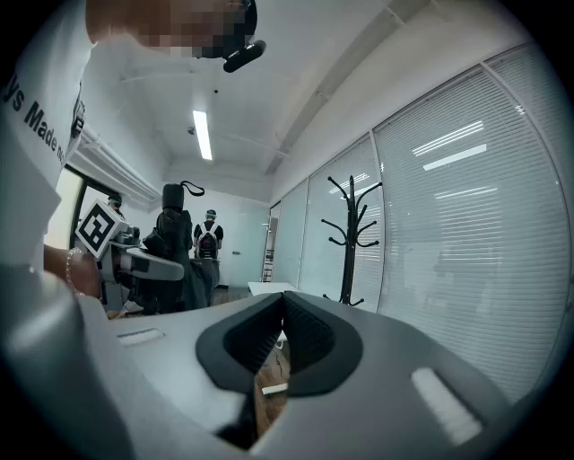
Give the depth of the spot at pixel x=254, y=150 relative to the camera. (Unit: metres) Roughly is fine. 3.38
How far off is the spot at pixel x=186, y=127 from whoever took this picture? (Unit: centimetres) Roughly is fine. 239
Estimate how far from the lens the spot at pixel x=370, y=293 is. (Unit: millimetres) 1017
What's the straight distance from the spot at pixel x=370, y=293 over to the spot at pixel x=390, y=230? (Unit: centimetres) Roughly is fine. 57
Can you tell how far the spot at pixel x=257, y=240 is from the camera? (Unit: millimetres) 4049
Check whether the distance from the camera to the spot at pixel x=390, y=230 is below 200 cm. Yes.
